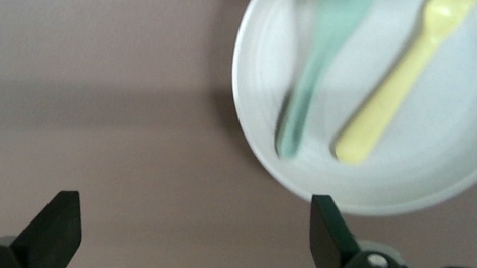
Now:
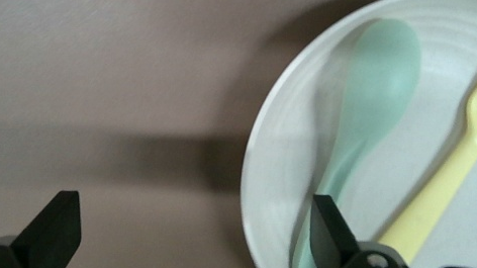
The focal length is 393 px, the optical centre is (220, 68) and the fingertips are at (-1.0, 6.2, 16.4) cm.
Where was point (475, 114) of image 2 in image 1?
[431, 17]
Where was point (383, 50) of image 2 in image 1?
out of view
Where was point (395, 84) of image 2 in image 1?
out of view
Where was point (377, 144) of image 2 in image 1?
[346, 42]
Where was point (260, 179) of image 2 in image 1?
[248, 73]
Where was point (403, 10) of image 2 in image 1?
out of view
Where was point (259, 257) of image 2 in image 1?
[252, 141]
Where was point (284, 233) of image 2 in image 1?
[270, 119]
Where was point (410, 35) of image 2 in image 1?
out of view
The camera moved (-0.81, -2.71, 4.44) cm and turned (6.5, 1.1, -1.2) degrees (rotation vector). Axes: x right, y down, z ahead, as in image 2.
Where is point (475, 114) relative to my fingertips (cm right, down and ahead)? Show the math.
In image 1: (431, 17)
Lens distortion: small
Corrected for the turn = (431, 17) rotated by (-6.5, -1.1, 1.2) degrees = (420, 66)
Shift in x = 420 − 475 = -55 px
Pixels from centre = 420 − 220 = 200 px
Depth = (focal length × move right − pixels from centre × move ahead) / shift = (393 × (-0.81) − 200 × 4.44) / (-55) = (-318.33 − 888) / (-55) = -1206.33 / (-55) = 21.9 cm
Right of the camera = (x − centre x) × depth / focal length = (475 − 220) × 21.9 / 393 = 14.2 cm
Down from the camera = (y − centre y) × depth / focal length = (114 − 68) × 21.9 / 393 = 2.6 cm
Offset = (right, down, depth) − fingertips = (14.2, 2.6, 21.9) − (-1.0, 6.2, 16.4) = (15.2, -3.6, 5.5) cm
Would the fingertips close on that exact spot? no
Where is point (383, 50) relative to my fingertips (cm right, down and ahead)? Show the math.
In image 1: out of view, so can't triangulate
Depth ≈ 19.3 cm
Right of the camera = (x − centre x) × depth / focal length = (383 − 220) × 19.3 / 393 = 8.0 cm
Down from the camera = (y − centre y) × depth / focal length = (50 − 68) × 19.3 / 393 = -0.9 cm
Offset = (right, down, depth) − fingertips = (8.0, -0.9, 19.3) − (-1.0, 6.2, 16.4) = (9.0, -7.1, 2.9) cm
Would the fingertips close on that exact spot? no
